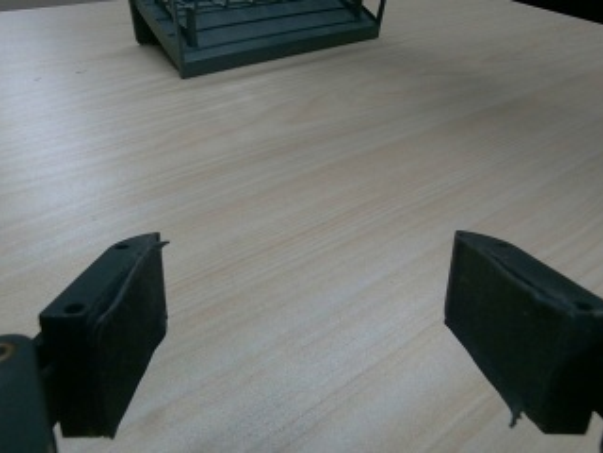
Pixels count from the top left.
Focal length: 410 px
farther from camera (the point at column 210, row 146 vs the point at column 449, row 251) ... the point at column 210, row 146
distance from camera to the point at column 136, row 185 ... 0.221m
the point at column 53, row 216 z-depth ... 0.197m
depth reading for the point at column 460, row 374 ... 0.157m
